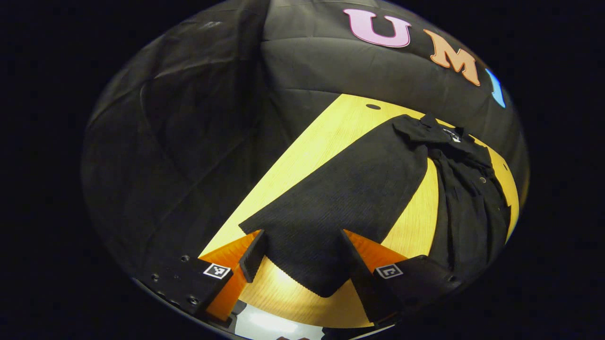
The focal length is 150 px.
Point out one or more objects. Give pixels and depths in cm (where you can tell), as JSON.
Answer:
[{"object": "yellow wooden bench", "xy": [307, 150], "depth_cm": 24.0}, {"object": "black garment", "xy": [468, 199]}]

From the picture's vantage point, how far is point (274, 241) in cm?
12.9

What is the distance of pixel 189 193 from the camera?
357 mm

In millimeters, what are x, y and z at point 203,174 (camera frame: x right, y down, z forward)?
(-319, 8, 406)

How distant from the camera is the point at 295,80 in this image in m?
0.587

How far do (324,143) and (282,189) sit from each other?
0.417 ft

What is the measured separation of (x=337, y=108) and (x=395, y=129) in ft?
0.635

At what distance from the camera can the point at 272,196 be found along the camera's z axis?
17.3 cm

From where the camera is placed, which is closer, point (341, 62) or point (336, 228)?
point (336, 228)

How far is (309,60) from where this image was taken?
1.609 feet

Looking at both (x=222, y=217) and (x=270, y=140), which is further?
(x=270, y=140)

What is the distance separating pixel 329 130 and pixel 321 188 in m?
0.172

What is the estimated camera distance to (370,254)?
0.085 metres

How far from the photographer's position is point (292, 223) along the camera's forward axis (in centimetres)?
14.3

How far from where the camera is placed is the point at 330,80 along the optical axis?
538 mm

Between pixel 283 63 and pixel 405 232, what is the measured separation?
2.625ft

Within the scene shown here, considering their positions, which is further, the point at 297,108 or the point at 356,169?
the point at 297,108

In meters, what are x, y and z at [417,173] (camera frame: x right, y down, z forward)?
(0.181, 0.002, 0.186)
